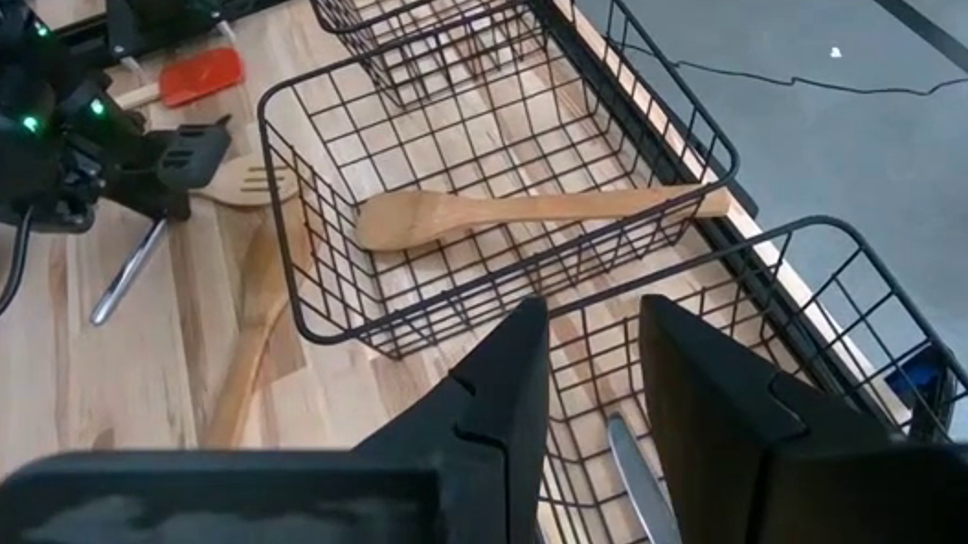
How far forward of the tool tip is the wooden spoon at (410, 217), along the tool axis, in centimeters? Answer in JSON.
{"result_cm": 36.0}
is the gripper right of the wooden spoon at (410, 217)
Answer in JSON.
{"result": true}
